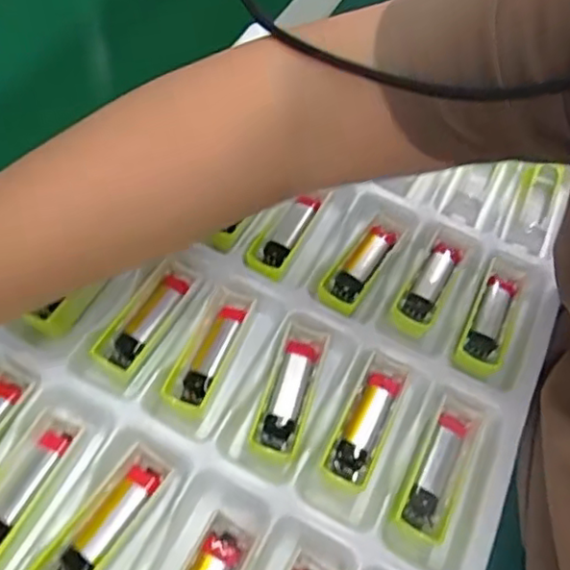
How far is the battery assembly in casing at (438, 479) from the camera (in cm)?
36.3
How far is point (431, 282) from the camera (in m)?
0.427
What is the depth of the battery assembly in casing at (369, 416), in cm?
37.7
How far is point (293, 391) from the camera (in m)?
0.373
